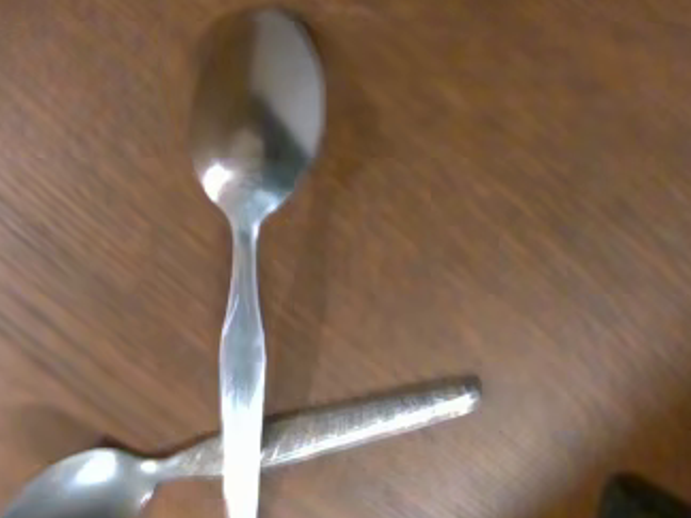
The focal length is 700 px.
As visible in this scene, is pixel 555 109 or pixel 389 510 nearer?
pixel 555 109

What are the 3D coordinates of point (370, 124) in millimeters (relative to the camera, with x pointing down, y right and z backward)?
(-29, 5, -150)

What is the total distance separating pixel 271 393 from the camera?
6.81 inches

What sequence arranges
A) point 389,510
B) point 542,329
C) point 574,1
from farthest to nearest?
point 389,510, point 542,329, point 574,1

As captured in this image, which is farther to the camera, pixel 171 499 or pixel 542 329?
pixel 171 499

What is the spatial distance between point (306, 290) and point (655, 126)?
0.082m

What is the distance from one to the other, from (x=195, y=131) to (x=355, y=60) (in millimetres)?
39

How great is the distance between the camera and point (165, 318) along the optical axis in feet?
0.559

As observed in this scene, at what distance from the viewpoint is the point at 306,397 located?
172 millimetres

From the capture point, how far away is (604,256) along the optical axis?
15.2cm

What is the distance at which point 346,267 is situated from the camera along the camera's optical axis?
16.0cm

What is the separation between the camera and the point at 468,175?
151mm

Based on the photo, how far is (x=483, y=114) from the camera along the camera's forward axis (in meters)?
0.147

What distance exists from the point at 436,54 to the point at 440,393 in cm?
7.8

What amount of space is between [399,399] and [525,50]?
0.084 metres

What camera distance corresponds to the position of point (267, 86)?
150 mm

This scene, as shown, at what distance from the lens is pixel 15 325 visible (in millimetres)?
177

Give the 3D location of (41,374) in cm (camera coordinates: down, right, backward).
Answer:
(3.1, -8.2, -18.0)

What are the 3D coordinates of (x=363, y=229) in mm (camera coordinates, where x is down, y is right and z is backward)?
(-7, 4, -157)

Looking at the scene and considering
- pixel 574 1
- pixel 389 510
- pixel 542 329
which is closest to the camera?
pixel 574 1

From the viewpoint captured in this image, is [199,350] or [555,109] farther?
[199,350]
